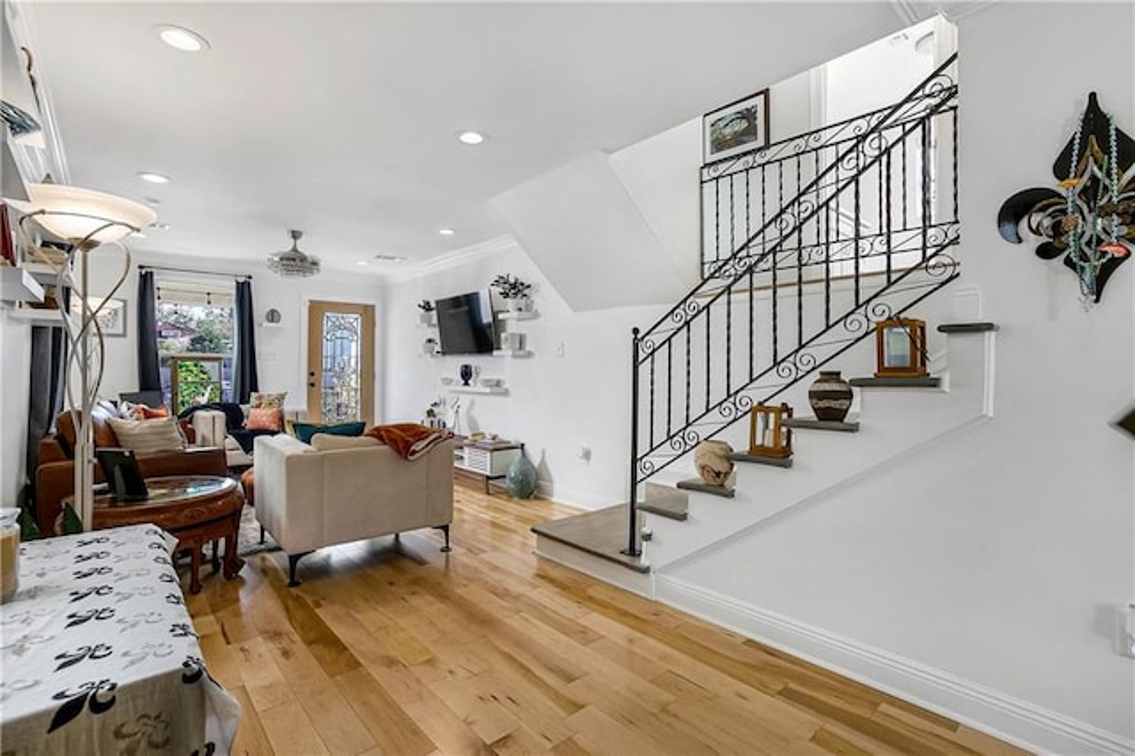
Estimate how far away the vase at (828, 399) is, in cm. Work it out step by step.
Edges: (831, 370), (831, 422)
Physical size: about 22.4 cm
Apparent size = 422 - 370 = 52 px
Focal length: about 550 px
Depth = focal length * physical size / apparent size = 550 * 22.4 / 52 = 236.9 cm
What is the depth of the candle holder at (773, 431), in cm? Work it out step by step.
Edges: (770, 404), (770, 458)
Physical size: about 26.2 cm
Apparent size = 458 - 404 = 54 px
Depth = focal length * physical size / apparent size = 550 * 26.2 / 54 = 266.9 cm
